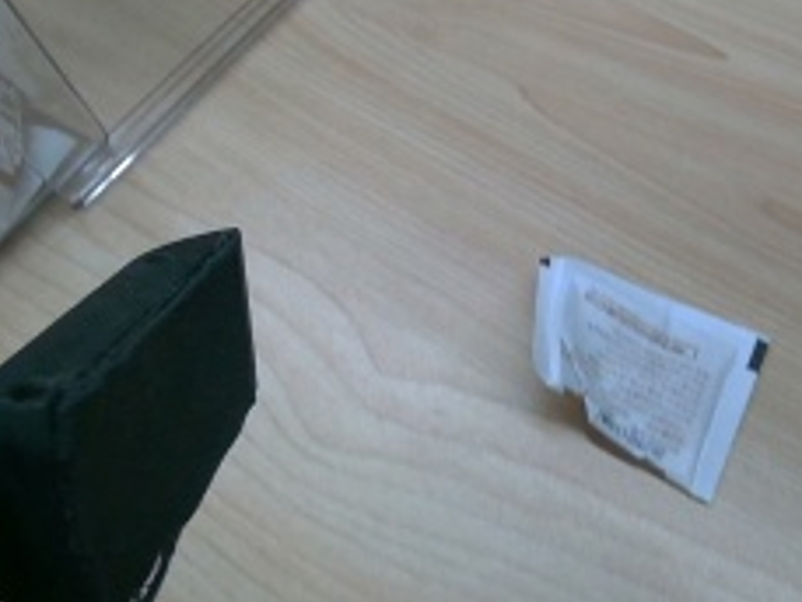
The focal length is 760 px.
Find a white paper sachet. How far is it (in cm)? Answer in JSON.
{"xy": [642, 376], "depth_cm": 20.4}
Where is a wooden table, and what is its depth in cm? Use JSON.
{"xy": [751, 92], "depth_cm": 26.5}
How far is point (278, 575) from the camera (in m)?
0.186
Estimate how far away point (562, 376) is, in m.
0.192
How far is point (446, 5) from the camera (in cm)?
29.2
